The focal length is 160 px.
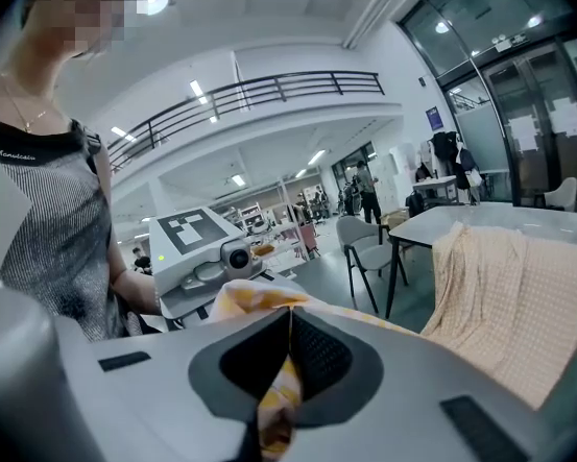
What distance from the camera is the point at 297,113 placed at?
7.973 ft

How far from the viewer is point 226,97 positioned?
2343 millimetres

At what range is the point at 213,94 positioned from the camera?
2.265 m

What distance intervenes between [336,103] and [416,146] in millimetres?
2093

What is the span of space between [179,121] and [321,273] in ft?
12.398

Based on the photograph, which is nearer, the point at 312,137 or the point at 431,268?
the point at 431,268

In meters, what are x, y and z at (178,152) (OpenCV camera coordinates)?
(-1.874, -1.336, 2.225)

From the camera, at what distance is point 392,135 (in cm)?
322.9

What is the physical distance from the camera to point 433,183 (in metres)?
1.904

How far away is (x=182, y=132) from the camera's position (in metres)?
2.381

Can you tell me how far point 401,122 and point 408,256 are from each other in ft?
10.842

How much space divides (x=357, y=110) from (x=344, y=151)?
96.62 inches

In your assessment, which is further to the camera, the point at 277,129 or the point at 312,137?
the point at 312,137

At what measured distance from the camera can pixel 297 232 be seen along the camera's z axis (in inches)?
107.78

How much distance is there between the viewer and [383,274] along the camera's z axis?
1693 millimetres

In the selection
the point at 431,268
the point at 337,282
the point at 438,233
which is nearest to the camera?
the point at 438,233

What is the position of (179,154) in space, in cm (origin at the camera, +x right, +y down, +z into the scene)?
(-184.9, -129.5, 223.0)

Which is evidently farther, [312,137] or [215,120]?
[312,137]

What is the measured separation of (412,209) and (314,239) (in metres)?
2.015

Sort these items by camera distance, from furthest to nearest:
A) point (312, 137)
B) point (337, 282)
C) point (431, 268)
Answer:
1. point (312, 137)
2. point (337, 282)
3. point (431, 268)

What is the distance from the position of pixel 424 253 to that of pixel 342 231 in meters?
1.312

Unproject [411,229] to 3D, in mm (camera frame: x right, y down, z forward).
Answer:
(739, -7, 800)

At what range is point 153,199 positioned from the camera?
2197 mm
